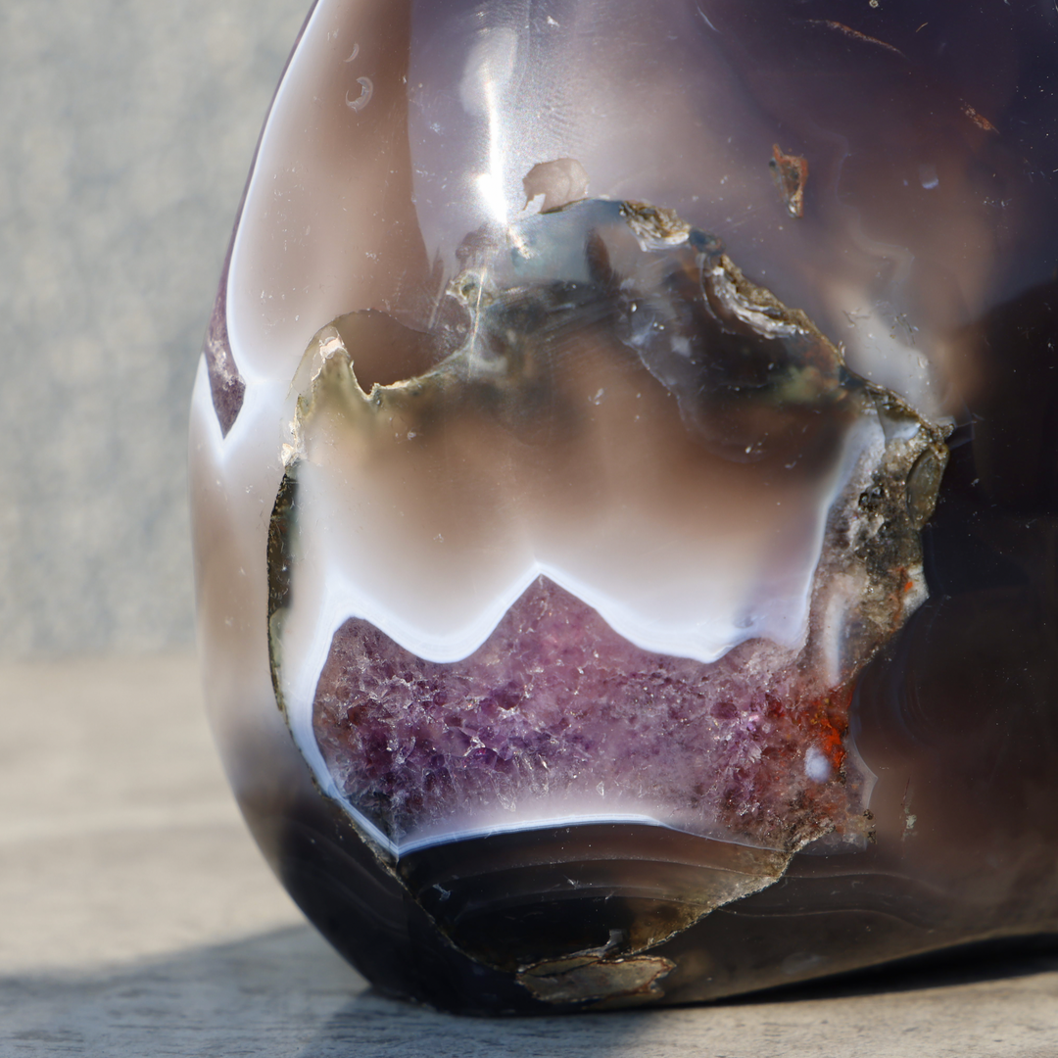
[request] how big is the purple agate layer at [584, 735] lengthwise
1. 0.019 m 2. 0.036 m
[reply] 2
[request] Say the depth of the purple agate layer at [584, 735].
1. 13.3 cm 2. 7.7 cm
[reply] 1
